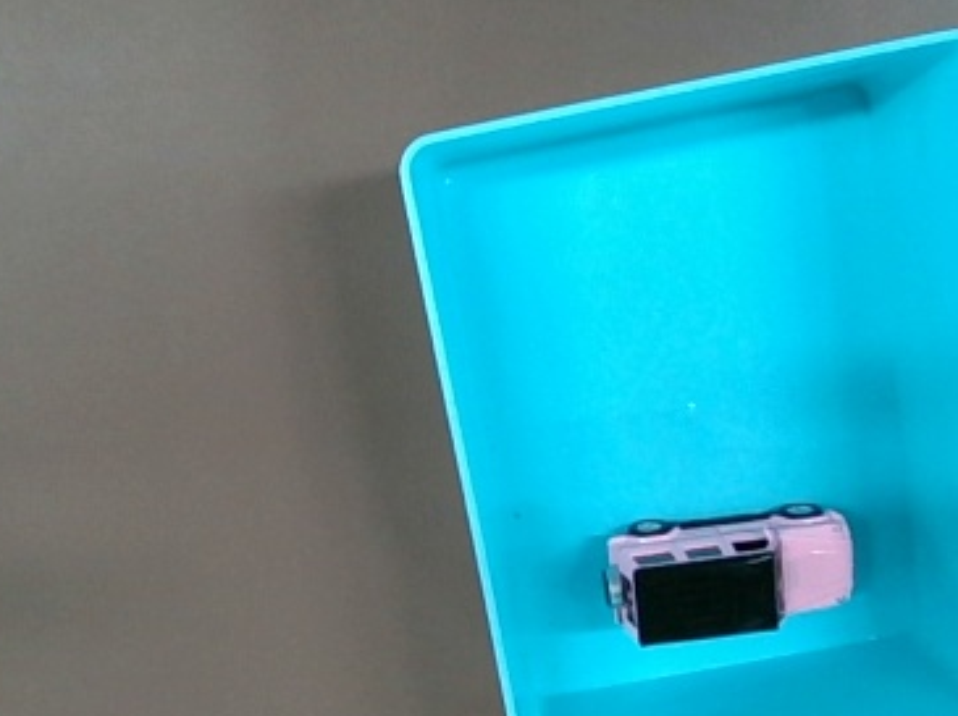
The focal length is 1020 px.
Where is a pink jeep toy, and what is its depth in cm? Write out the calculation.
Pixel: (723, 575)
Edge pixels: (606, 586), (852, 560)
Size in the image = √((852 - 606)² + (586 - 560)²) = 247 px
True size ≈ 12.3 cm
Depth = focal length × true size / size in the image = 1020 × 12.3 / 247 = 50.8 cm
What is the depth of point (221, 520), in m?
0.550
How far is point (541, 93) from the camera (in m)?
0.502
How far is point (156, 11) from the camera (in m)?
0.499
